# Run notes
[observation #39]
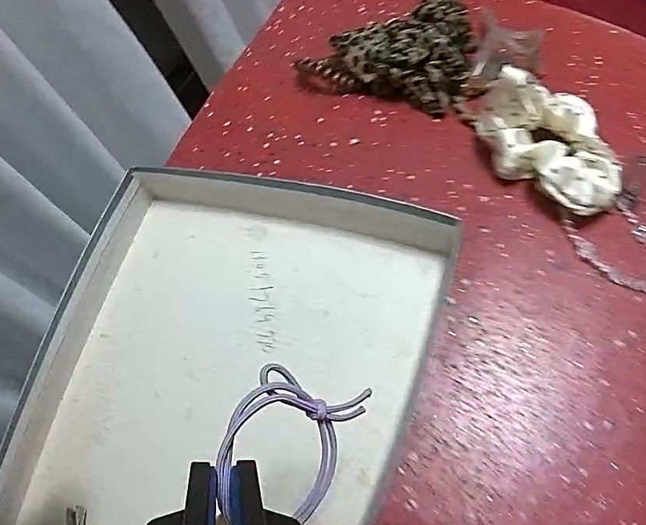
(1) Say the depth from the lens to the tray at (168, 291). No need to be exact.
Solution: Close to 11 in.
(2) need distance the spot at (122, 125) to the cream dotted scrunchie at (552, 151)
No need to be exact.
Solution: Somewhere around 17 in.
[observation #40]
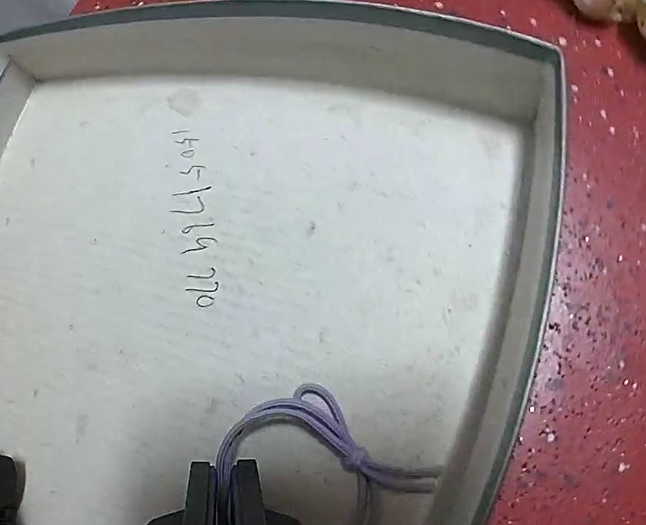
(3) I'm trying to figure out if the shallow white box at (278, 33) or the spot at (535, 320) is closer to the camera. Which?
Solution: Pretty sure it's the spot at (535, 320).
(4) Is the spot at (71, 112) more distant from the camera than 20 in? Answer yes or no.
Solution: No
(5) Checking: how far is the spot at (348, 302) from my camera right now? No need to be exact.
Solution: Roughly 5 in.
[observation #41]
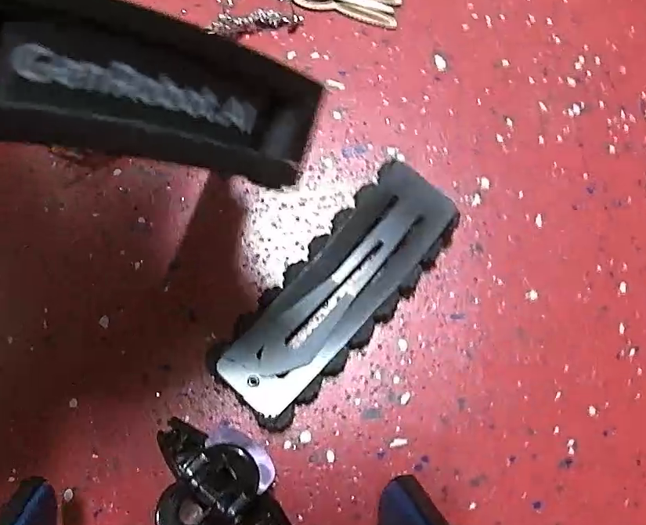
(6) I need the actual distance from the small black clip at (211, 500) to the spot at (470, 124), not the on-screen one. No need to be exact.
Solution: I'd say 5 in.
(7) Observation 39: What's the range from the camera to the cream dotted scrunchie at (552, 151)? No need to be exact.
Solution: 10 in.
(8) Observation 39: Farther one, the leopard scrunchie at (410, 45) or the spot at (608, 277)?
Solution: The leopard scrunchie at (410, 45), by depth.
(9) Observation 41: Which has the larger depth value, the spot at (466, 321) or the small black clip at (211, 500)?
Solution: Probably the spot at (466, 321).
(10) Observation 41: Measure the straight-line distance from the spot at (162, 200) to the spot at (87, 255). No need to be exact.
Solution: About 1 in.
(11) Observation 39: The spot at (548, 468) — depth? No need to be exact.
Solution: The camera is 8 in from the spot at (548, 468).
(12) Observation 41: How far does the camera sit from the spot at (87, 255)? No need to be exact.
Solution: About 5 in from the camera.
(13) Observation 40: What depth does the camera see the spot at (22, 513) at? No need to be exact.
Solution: 5 in, roughly.
